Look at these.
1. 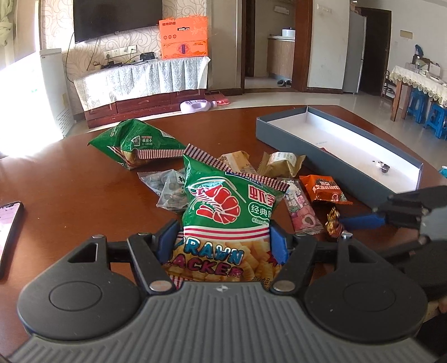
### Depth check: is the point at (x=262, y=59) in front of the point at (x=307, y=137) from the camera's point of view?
nope

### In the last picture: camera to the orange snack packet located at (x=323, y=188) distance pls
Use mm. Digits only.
239

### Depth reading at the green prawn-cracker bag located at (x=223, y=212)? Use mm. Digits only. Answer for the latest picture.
122

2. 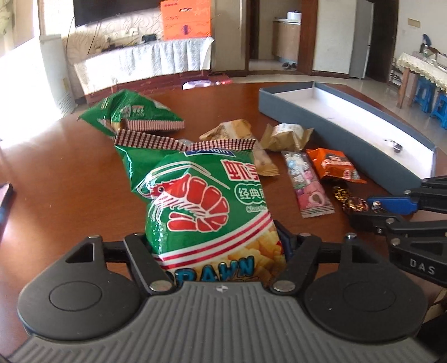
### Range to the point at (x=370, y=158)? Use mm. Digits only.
209

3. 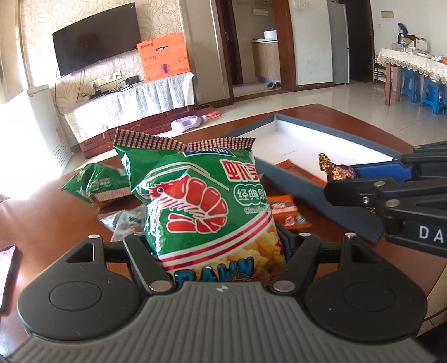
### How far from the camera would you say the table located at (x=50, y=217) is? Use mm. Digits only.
310

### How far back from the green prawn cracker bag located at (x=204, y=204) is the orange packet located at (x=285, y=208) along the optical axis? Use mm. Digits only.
148

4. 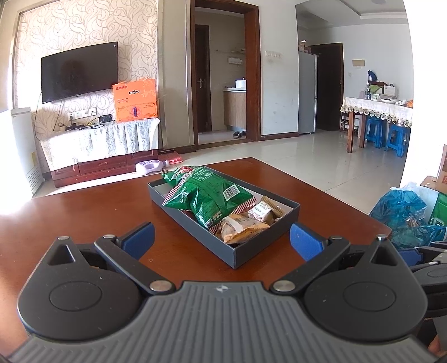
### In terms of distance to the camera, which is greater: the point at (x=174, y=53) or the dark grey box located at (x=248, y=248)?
point at (x=174, y=53)

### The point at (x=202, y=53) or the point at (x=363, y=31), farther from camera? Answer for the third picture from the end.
point at (x=363, y=31)

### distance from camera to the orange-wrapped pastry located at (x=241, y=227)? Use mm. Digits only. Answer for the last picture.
269

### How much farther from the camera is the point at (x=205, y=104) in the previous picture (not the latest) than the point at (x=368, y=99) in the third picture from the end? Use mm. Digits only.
1756

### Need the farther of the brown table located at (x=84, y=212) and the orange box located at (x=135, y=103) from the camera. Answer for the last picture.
orange box

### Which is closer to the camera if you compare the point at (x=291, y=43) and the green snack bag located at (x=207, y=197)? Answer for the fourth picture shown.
green snack bag located at (x=207, y=197)

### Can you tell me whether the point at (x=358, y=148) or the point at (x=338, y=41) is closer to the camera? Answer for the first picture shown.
point at (x=358, y=148)

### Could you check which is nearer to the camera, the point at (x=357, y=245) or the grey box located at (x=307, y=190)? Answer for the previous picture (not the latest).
point at (x=357, y=245)

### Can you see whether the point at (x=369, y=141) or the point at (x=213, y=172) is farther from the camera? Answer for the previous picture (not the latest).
point at (x=369, y=141)

